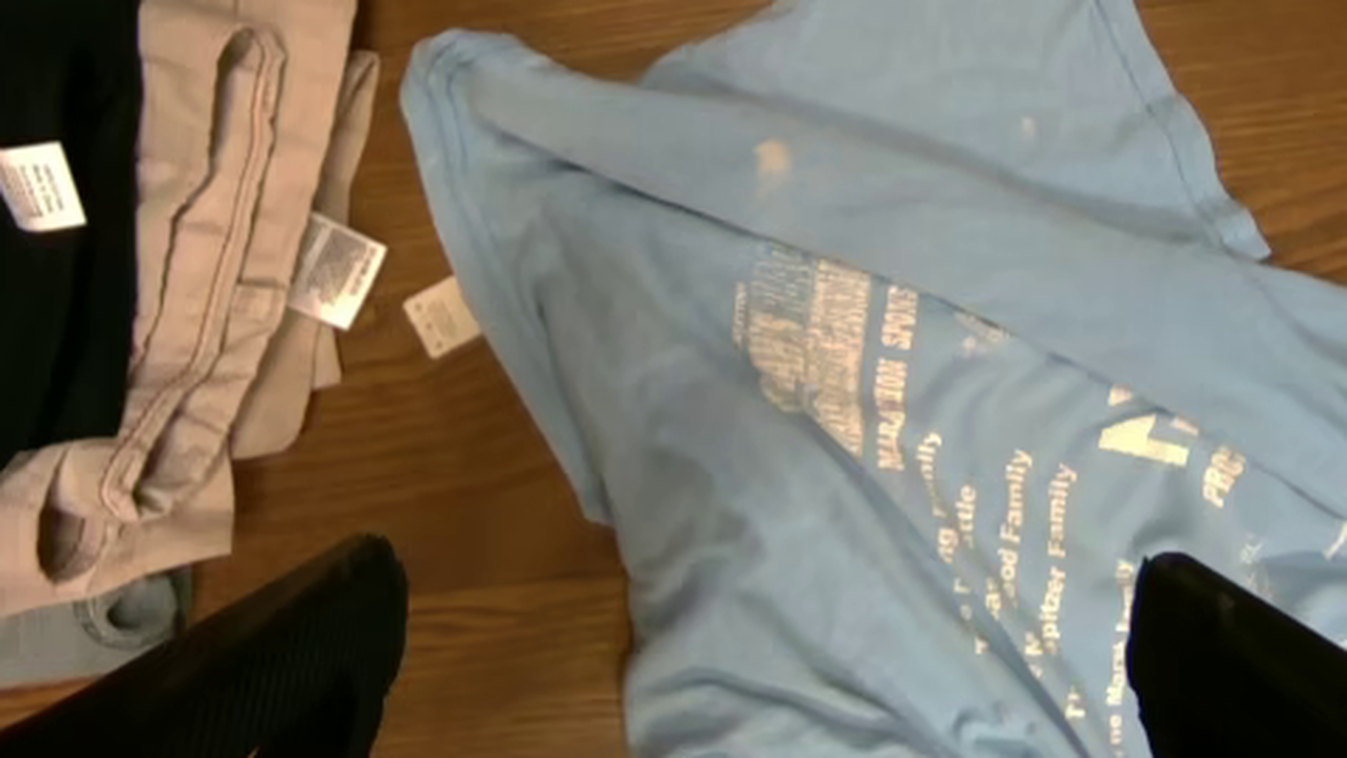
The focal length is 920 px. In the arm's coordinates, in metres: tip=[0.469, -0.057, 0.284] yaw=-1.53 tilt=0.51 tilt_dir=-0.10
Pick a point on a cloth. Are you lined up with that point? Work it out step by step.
Cloth: at (105, 511)
Going straight down, the gripper lands at: (719, 377)
Gap right in the image ≈ -0.200 m
Gap up in the image ≈ -0.038 m
Image right, in the arm's axes = (cos(yaw), sin(yaw)) = (cos(-1.53), sin(-1.53)) = (0.041, -0.999)
Image up, in the arm's axes = (-sin(yaw), cos(yaw)) = (0.999, 0.041)
Move = gap right × image right + gap up × image up = -0.200 × (0.041, -0.999) + (-0.038) × (0.999, 0.041) = (-0.046, 0.198) m
Goal = tip + move = (0.469, -0.057) + (-0.046, 0.198) = (0.423, 0.141) m
Length of the move = √((-0.046)² + 0.198²) = 0.203 m
Lined up (within 0.02 m)? 0.203 ≥ 0.02, so no
